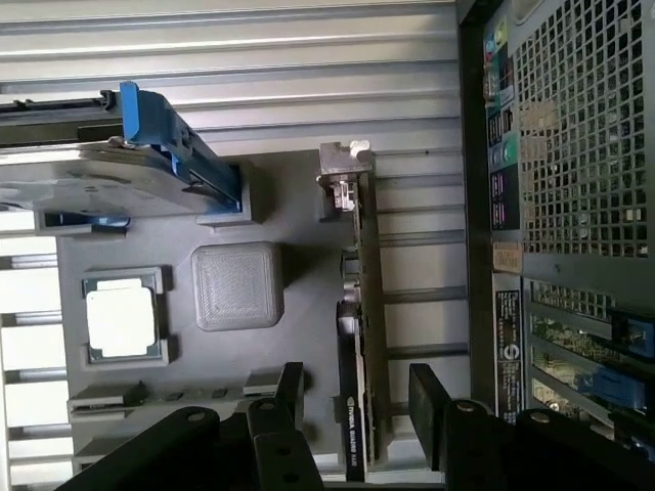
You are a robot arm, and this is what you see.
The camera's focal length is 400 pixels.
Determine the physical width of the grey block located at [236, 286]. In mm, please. That'd be about 29 millimeters.
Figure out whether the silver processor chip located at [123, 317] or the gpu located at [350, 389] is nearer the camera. Pretty sure it's the gpu.
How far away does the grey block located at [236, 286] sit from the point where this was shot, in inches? About 5.2 inches from the camera.
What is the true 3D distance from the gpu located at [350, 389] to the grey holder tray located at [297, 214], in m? About 0.122 meters, straight-line.
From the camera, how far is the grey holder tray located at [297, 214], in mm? Roughly 272 millimeters.
